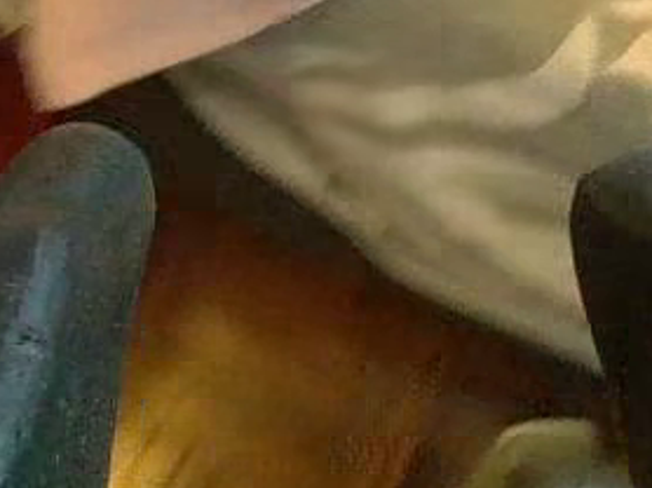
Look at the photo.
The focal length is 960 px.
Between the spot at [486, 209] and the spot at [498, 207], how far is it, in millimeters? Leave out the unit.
6
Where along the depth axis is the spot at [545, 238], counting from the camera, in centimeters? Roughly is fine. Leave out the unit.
33
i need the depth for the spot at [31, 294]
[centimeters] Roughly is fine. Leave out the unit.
7
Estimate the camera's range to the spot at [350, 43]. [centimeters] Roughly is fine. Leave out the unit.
28
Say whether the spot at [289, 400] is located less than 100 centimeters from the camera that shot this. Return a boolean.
true
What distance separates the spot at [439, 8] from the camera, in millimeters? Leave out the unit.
254
